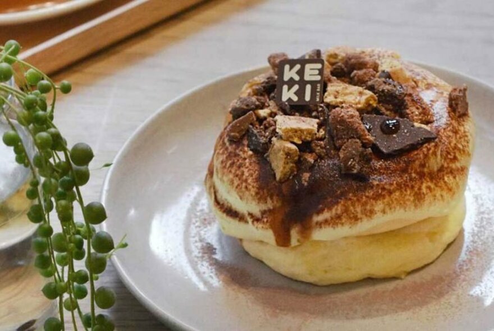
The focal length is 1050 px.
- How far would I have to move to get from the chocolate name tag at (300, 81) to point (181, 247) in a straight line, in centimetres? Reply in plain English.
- The chocolate name tag at (300, 81) and point (181, 247) are 9.4 centimeters apart.
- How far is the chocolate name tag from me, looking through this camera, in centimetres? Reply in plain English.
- In this image, the depth of the chocolate name tag is roughly 47.7 centimeters.
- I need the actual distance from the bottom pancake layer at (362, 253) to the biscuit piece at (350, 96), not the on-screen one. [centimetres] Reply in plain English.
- The direct distance between the bottom pancake layer at (362, 253) and the biscuit piece at (350, 96) works out to 7.1 centimeters.
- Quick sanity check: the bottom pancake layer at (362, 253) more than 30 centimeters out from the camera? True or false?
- true
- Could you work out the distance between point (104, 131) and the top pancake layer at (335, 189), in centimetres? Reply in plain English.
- As the crow flies, point (104, 131) to the top pancake layer at (335, 189) is 19.3 centimeters.
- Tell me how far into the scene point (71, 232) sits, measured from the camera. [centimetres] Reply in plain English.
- Seen from the camera, point (71, 232) lies at a depth of 37.0 centimeters.
